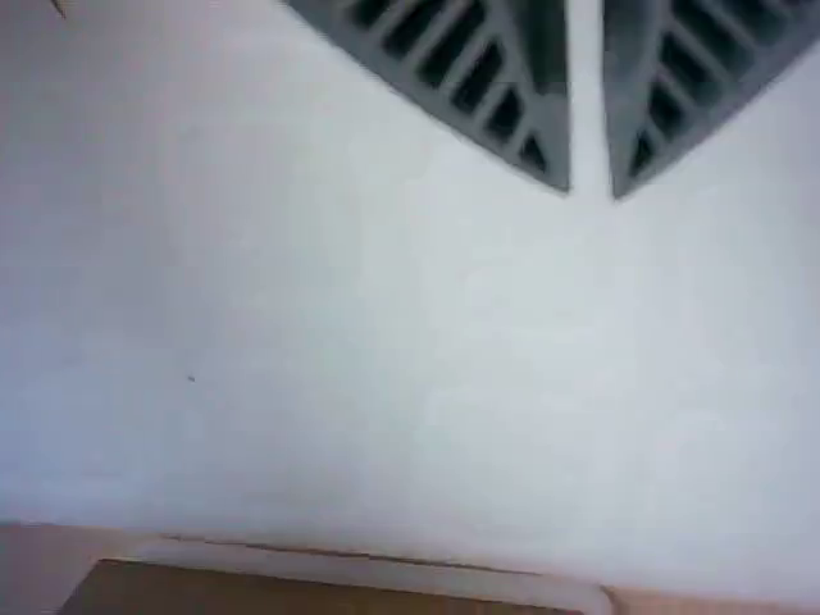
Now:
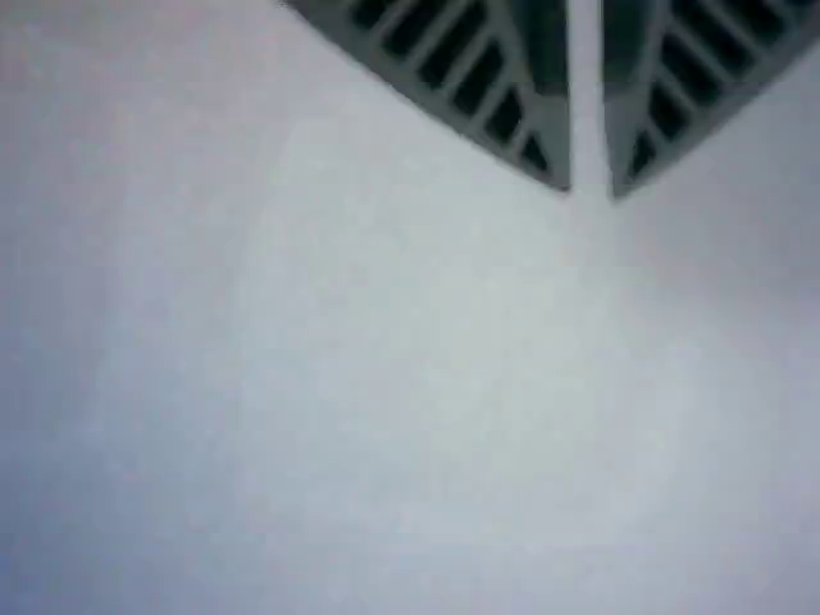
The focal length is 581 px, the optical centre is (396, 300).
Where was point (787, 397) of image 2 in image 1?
[569, 541]
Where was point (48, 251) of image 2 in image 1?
[157, 466]
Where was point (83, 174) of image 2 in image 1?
[179, 422]
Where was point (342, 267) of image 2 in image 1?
[317, 469]
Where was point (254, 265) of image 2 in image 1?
[268, 470]
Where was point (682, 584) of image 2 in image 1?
out of view
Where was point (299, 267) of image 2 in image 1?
[293, 470]
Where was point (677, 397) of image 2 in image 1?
[505, 542]
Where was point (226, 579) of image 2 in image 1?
out of view
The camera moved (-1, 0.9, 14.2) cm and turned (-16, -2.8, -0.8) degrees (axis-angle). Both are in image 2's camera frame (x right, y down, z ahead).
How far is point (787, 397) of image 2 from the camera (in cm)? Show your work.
Same point in image 1: (569, 541)
Lens distortion: small
With the camera's turn undone = (569, 541) rotated by (16, 2.8, 0.8) degrees = (585, 371)
Parallax in x = 585 - 787 = -202 px
Pixels from centre = 585 - 396 = 189 px
Depth = (focal length * move right - pixels from centre * move ahead) / parallax = (581 * (-1) - 189 * 14.2) / (-202) = (-581 - 2683.8) / (-202) = -3264.8 / (-202) = 16.2 cm
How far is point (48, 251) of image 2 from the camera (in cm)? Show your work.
Same point in image 1: (157, 466)
Lens distortion: small
With the camera's turn undone = (157, 466) rotated by (16, 2.8, 0.8) degrees = (197, 295)
Parallax in x = 197 - 48 = 149 px
Pixels from centre = 197 - 396 = -199 px
Depth = (focal length * move right - pixels from centre * move ahead) / parallax = (581 * (-1) - (-199) * 14.2) / 149 = (-581 - (-2825.8)) / 149 = 2244.8 / 149 = 15.1 cm
